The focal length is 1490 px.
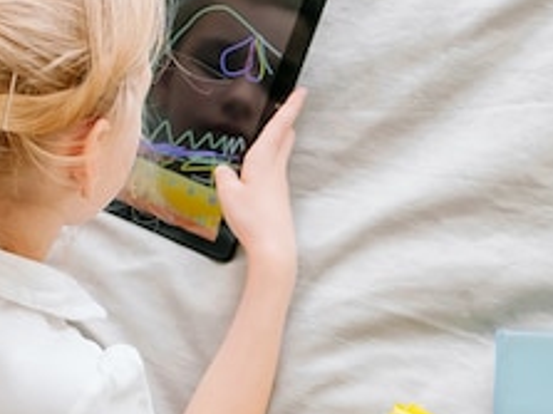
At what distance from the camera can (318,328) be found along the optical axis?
3.27ft

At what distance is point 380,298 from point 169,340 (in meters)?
0.15

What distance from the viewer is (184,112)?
1.07m

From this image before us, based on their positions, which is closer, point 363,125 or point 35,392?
point 35,392

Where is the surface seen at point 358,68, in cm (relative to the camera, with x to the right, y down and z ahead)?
(6, -10, 105)

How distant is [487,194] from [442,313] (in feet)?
0.28

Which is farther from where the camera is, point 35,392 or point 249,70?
point 249,70

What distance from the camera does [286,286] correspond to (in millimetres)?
994

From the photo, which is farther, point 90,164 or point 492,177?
point 492,177

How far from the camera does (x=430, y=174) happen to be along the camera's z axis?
101 centimetres

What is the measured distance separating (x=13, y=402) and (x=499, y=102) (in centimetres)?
40

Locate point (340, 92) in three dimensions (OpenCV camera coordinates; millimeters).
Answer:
(46, -80, 1057)

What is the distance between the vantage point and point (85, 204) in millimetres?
856

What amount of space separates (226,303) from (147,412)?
5.6 inches

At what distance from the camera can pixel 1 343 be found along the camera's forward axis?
0.83m

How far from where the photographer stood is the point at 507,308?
0.98 meters

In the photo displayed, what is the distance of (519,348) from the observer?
0.95 m

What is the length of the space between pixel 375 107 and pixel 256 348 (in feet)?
0.63

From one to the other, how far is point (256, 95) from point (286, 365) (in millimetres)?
196

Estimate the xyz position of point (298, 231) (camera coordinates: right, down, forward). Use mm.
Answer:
(16, 17, 1034)

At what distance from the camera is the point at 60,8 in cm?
79
